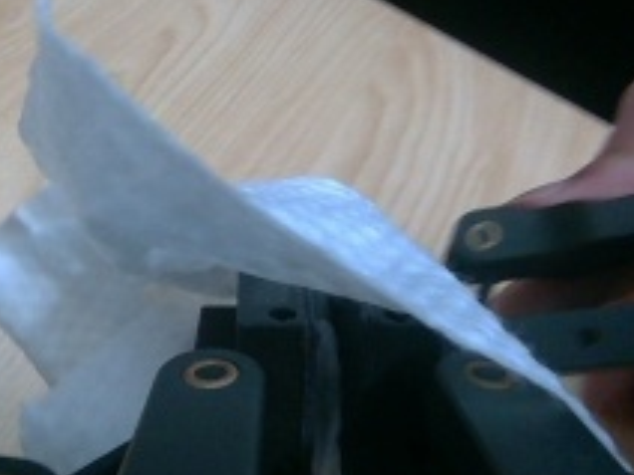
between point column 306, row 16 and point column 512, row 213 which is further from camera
point column 306, row 16
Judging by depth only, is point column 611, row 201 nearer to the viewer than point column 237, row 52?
yep
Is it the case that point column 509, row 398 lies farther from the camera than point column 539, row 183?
nope
